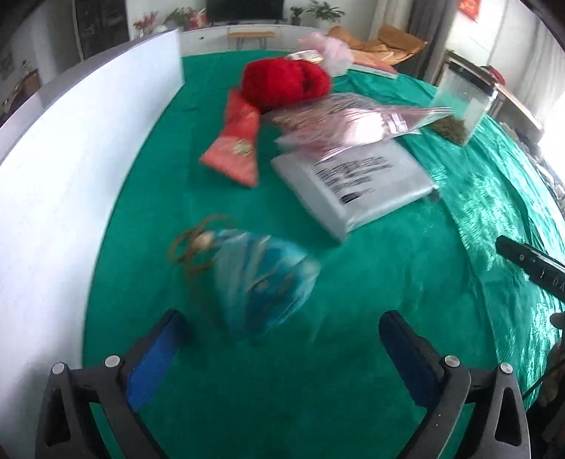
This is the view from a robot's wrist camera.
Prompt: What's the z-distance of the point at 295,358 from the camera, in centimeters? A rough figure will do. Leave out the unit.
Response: 10

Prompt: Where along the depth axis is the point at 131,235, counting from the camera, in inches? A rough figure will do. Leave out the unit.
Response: 5

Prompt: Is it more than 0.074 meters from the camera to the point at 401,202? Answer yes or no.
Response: Yes

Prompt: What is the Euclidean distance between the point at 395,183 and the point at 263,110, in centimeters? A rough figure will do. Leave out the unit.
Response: 14

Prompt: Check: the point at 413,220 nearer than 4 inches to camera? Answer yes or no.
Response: No

